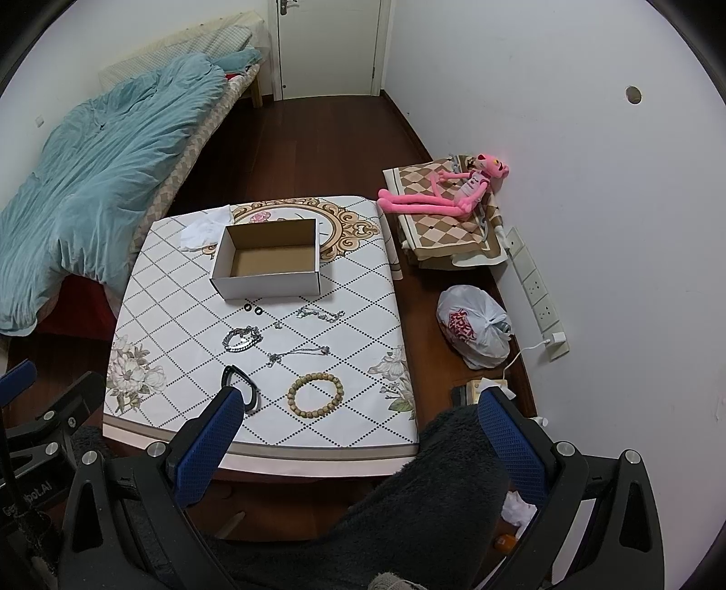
Depth comparison between the surface at (271, 456) and the surface at (568, 403): which is farther? Reply in plain English.
Between the surface at (271, 456) and the surface at (568, 403), the one lying at greater depth is the surface at (568, 403).
depth of the surface at (398, 253)
In metres, please. Reply in plain English.
In camera coordinates, the surface at (398, 253) has a depth of 1.082m.
Which is closer to where the photo was taken from, the surface at (216, 436) or the surface at (293, 309)? Reply in plain English.
Looking at the surface at (216, 436) and the surface at (293, 309), the camera sits closer to the surface at (216, 436).
Which one is closer to the lens, the surface at (415, 448) or the surface at (328, 205), in this image? Reply in plain English.
Between the surface at (415, 448) and the surface at (328, 205), the one that comes first in depth is the surface at (415, 448).
How far is the surface at (398, 253) away from the surface at (415, 448) (metres)? Reply in plain English.
The surface at (398, 253) and the surface at (415, 448) are 0.830m apart.
